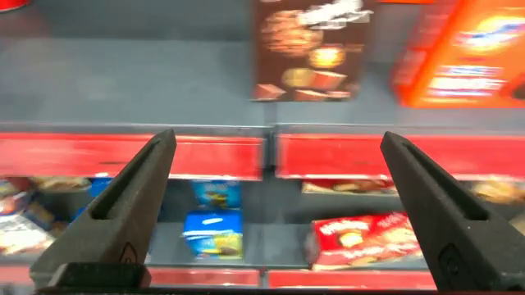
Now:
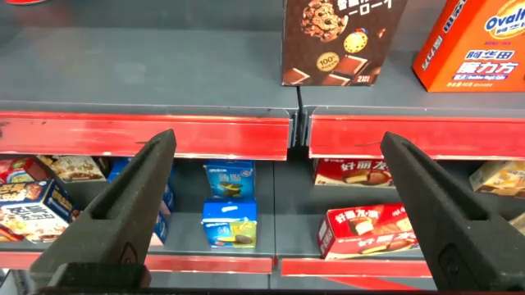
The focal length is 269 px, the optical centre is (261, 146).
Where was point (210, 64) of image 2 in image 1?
[181, 77]
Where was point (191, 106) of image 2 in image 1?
[156, 124]
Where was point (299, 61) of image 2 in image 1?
[270, 76]
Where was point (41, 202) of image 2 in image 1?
[19, 215]
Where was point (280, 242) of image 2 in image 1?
[268, 253]
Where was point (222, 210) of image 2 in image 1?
[205, 222]
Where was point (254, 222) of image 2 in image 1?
[239, 234]
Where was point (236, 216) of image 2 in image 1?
[220, 228]
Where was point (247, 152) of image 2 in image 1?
[220, 172]
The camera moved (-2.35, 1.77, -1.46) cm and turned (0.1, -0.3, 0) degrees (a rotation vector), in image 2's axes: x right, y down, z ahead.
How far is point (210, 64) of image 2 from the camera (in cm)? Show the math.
In image 1: (181, 77)
Lens distortion: small
Corrected for the turn = (181, 77) rotated by (-0.1, 0.3, 0) degrees = (183, 78)
Disparity in x = 183 - 210 = -27 px
Pixels from centre = 183 - 261 = -78 px
Depth = (focal length · move right - pixels from centre · move ahead) / disparity = (269 · (-2.35) - (-78) · (-1.46)) / (-27) = (-632.15 - 113.88) / (-27) = -746.03 / (-27) = 27.6 cm
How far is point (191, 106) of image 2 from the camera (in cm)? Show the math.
In image 1: (156, 124)
Lens distortion: small
Corrected for the turn = (156, 124) rotated by (-0.1, 0.3, 0) degrees = (158, 125)
Disparity in x = 158 - 191 = -33 px
Pixels from centre = 158 - 261 = -103 px
Depth = (focal length · move right - pixels from centre · move ahead) / disparity = (269 · (-2.35) - (-103) · (-1.46)) / (-33) = (-632.15 - 150.38) / (-33) = -782.53 / (-33) = 23.7 cm
